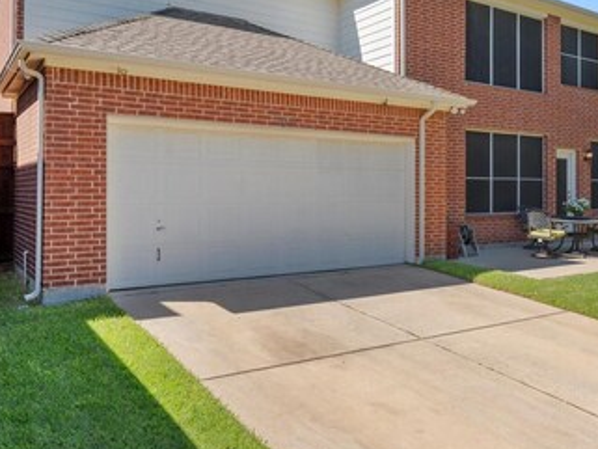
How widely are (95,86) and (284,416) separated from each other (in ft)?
16.6

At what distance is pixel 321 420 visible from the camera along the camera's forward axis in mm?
3996

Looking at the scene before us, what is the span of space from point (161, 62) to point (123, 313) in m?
3.20

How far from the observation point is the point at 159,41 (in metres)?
8.23

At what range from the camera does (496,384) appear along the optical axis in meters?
4.57

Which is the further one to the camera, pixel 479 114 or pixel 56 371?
pixel 479 114

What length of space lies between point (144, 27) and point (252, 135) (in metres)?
2.69

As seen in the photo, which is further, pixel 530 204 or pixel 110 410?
pixel 530 204

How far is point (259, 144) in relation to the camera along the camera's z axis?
839 cm

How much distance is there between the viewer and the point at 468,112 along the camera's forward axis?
11.6 m

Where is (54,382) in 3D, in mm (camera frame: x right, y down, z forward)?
(-1821, 1193, 4581)

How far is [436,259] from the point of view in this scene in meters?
9.91

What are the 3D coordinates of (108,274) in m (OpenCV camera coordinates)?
(-2.39, 0.62, 7.53)

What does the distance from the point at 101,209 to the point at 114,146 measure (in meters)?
0.84

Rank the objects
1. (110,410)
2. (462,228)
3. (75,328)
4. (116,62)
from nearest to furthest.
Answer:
1. (110,410)
2. (75,328)
3. (116,62)
4. (462,228)

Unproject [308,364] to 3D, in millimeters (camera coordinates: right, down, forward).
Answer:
(118, 1252, 5069)

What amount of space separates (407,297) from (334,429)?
384 cm

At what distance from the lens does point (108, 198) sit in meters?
7.42

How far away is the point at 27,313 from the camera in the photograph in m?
6.65

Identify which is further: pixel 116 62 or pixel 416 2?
pixel 416 2

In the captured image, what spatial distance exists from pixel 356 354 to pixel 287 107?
14.6ft

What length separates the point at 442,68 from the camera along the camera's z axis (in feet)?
37.1

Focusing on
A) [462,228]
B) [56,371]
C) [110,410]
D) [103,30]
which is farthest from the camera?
[462,228]
